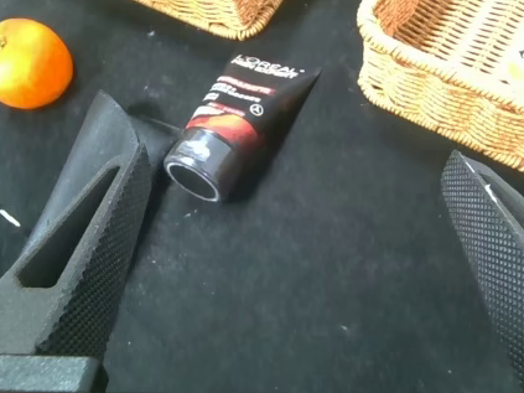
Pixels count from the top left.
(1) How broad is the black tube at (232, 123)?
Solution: Looks like 6.3 centimetres.
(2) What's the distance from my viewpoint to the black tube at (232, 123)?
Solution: It's roughly 27.0 centimetres from the lens.
